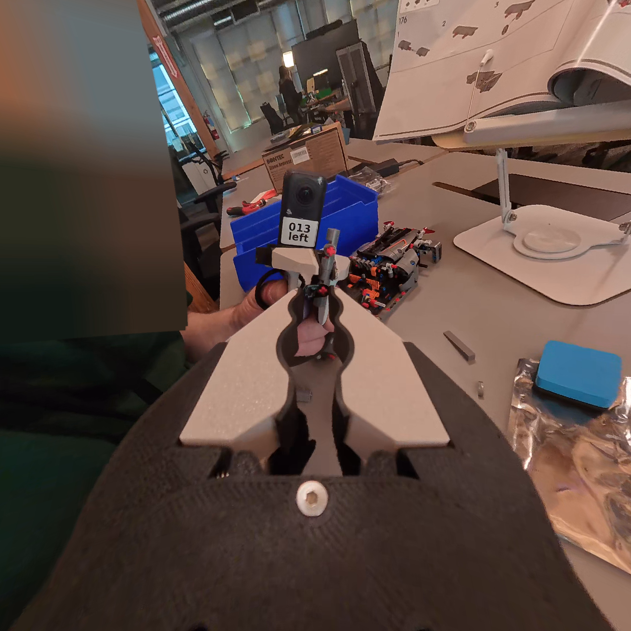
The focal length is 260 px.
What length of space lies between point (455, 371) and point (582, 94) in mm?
288

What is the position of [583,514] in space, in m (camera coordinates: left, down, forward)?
(-0.183, 0.136, 0.181)

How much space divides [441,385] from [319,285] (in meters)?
0.096

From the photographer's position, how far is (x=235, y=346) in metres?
0.091

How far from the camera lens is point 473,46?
338 millimetres

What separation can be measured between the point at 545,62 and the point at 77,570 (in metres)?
0.459

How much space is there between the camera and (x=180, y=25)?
473.7 cm

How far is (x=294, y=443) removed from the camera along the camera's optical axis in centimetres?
28.1

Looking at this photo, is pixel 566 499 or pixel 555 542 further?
pixel 566 499

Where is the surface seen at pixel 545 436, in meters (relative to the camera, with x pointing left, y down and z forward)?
(-0.190, 0.100, 0.220)

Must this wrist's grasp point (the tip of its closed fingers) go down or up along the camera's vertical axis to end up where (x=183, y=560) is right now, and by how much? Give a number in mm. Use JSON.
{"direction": "down", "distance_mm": 54}

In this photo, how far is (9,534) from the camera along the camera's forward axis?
0.153 m

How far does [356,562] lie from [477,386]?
0.284 m

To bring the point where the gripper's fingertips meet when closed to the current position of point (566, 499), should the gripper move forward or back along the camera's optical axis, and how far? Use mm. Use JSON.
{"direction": "forward", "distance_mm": 36}

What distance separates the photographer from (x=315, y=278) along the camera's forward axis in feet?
0.547

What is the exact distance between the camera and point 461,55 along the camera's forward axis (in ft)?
1.140

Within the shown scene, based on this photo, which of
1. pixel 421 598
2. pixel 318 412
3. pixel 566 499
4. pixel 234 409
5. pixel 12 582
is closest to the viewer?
pixel 421 598

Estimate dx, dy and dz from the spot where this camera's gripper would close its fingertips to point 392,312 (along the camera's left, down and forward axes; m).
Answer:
(-0.112, 0.010, 0.236)

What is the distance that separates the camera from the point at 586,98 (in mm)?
248

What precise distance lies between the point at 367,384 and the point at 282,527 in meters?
0.042

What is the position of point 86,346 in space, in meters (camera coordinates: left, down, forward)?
(0.204, 0.027, 0.236)

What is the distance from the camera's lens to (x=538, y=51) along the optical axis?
27.5 cm

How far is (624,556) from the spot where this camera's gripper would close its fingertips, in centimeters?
25.2

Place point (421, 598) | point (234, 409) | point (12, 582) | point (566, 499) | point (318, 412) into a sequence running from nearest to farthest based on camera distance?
1. point (421, 598)
2. point (234, 409)
3. point (12, 582)
4. point (566, 499)
5. point (318, 412)

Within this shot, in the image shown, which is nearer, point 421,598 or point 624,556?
point 421,598

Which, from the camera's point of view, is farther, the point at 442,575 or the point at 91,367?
the point at 91,367

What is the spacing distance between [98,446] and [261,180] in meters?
1.397
